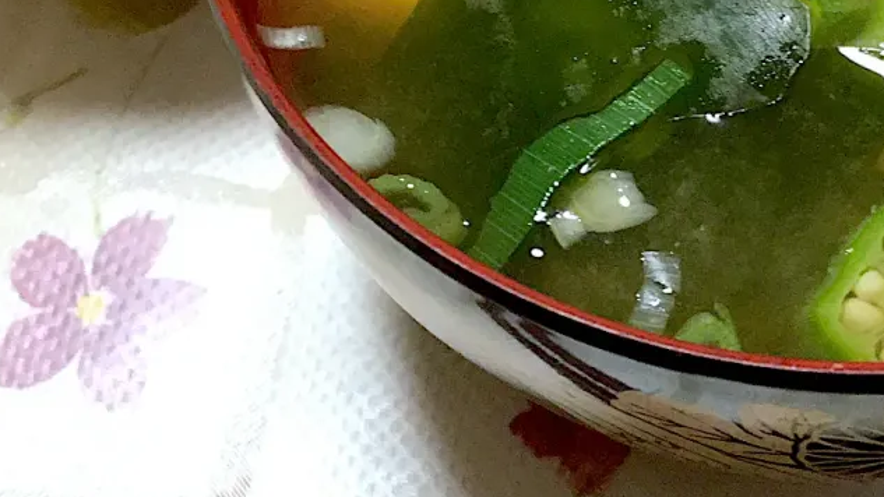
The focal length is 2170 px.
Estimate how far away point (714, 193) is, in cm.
19.5
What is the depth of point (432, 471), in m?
0.207
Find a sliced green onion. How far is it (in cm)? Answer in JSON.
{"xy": [569, 159], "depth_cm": 19.6}
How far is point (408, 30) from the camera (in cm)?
20.6
